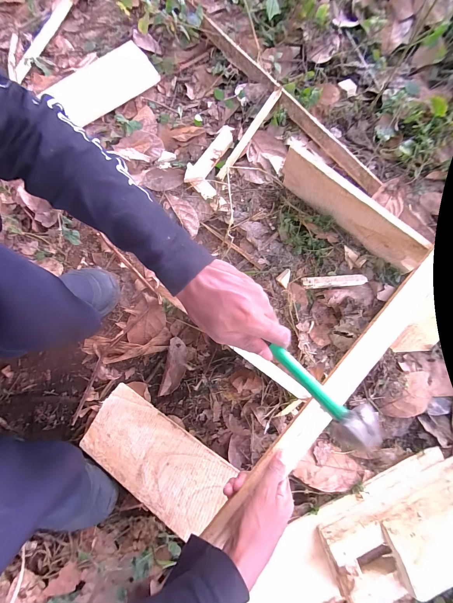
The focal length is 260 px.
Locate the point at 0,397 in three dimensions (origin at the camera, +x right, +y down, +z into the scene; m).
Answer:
(-0.407, 0.173, 0.464)

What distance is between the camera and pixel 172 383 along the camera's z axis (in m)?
0.471

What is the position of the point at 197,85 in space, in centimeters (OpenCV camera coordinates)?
(-7.1, -53.5, 63.6)

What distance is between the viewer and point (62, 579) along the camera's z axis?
1.306ft

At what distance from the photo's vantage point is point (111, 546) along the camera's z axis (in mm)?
413

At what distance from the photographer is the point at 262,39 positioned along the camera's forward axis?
627mm

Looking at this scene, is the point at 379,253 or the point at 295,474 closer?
the point at 295,474

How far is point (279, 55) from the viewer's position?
0.608m

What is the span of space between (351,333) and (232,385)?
239mm

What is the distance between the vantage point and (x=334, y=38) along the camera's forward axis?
617mm

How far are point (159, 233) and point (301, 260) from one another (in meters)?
0.341

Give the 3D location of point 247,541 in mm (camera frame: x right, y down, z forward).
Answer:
(22, 253, 270)

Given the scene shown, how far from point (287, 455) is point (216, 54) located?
86.3cm

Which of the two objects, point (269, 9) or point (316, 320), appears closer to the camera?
point (316, 320)

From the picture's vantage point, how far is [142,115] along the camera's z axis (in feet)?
1.965

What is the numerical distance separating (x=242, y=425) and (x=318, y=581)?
242 millimetres

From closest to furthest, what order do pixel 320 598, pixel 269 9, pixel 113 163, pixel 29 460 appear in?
pixel 113 163 < pixel 29 460 < pixel 320 598 < pixel 269 9

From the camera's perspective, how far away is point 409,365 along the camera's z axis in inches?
18.76

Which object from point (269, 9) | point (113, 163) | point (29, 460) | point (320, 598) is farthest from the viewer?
point (269, 9)

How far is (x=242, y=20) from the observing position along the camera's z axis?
632mm

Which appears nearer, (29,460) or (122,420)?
(29,460)

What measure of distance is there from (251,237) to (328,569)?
56.2cm

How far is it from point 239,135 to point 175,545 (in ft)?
2.513
